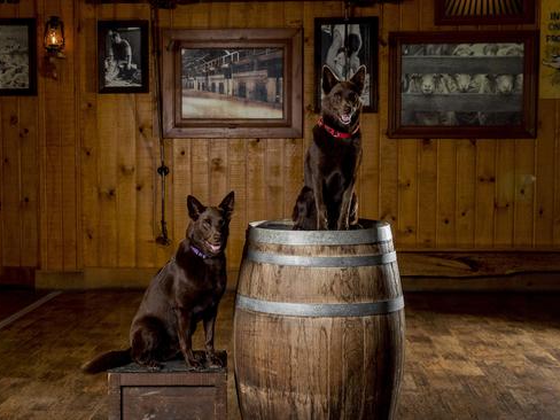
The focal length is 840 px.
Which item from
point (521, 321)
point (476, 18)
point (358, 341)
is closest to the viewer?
point (358, 341)

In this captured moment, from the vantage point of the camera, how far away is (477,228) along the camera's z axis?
683 cm

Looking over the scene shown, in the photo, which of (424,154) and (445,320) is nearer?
(445,320)

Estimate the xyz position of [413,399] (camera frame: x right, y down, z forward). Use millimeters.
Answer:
(602, 857, 3815)

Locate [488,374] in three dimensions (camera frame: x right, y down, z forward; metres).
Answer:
(1.04, 0.83, 4.26)

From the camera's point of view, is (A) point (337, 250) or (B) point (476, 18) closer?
(A) point (337, 250)

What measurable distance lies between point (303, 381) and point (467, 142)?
437 centimetres

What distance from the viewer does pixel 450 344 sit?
4934mm

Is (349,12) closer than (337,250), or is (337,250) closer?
(337,250)

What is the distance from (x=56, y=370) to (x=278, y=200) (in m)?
2.94

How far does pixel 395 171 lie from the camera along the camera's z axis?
6.79 metres

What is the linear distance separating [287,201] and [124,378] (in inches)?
158

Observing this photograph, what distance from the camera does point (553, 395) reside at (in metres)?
3.88

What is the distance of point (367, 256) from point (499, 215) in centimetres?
428

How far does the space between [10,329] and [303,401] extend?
3.06m

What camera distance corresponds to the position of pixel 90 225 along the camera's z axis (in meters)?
6.87

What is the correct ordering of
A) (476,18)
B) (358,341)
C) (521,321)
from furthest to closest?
(476,18) > (521,321) > (358,341)

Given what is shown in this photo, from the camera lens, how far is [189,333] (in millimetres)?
2937

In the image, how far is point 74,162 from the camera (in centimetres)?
677

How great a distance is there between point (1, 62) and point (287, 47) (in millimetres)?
2332

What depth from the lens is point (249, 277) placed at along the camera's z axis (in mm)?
2910

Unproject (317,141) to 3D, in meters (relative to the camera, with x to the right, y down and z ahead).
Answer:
(0.13, -0.24, 2.99)

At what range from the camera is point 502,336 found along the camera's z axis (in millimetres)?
5168
